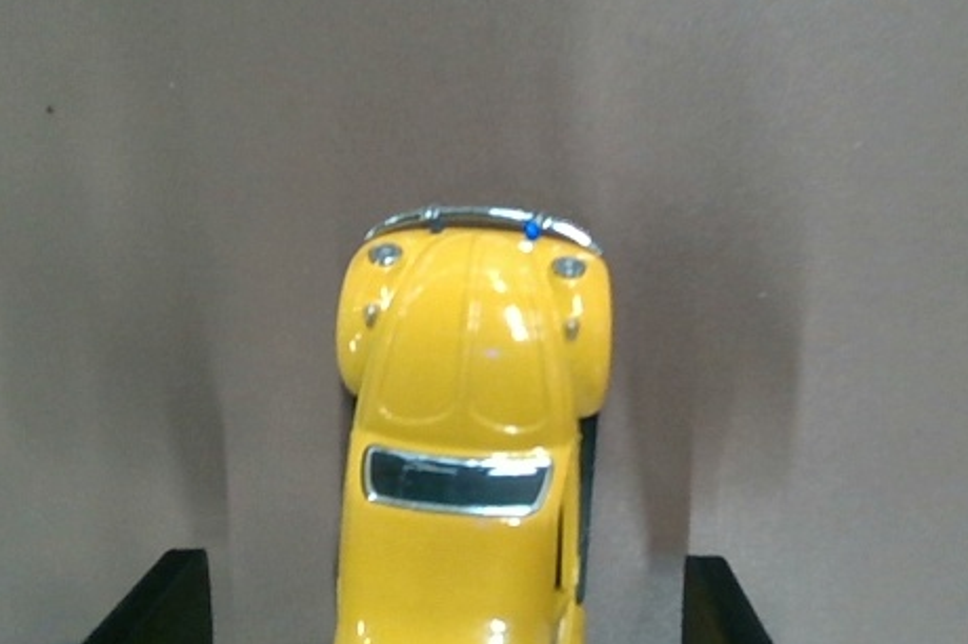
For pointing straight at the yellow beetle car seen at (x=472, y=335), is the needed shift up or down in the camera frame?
up
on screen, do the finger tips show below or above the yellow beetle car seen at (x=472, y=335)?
below
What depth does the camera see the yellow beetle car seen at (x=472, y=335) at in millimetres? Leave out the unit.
128
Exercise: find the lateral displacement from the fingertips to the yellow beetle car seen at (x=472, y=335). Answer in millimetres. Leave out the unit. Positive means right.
5
